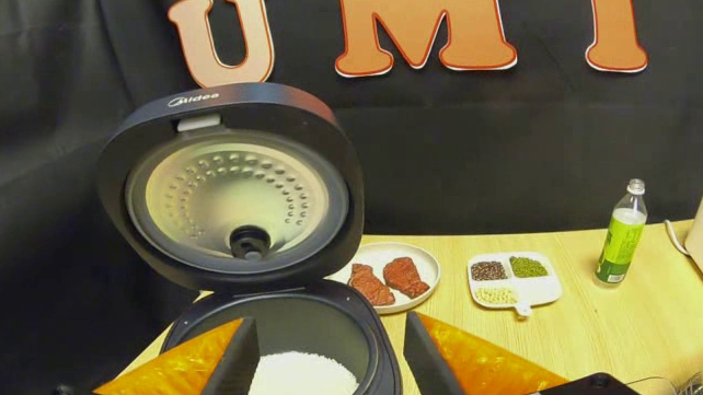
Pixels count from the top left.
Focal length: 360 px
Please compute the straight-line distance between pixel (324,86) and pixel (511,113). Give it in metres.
0.389 metres

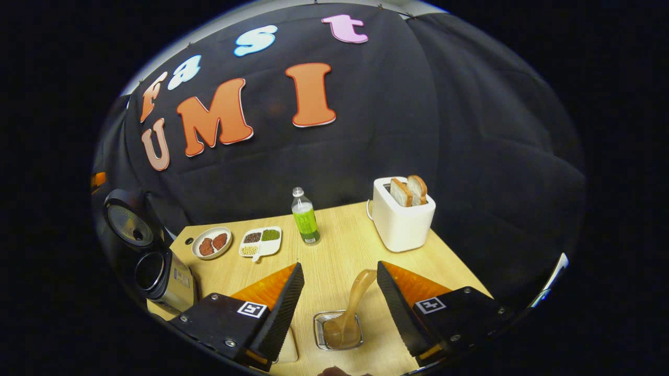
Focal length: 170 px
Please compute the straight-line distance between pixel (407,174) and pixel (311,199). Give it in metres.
0.460 metres

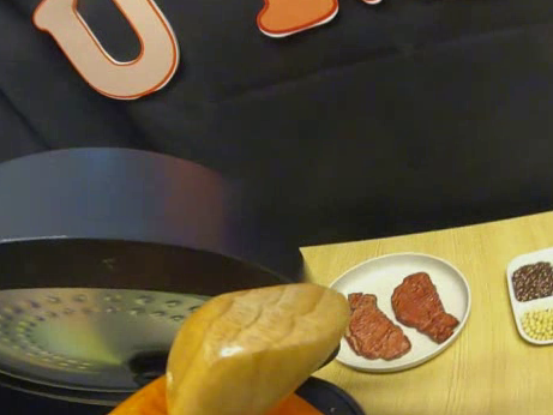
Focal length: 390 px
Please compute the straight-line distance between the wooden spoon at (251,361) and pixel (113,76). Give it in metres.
0.681 metres

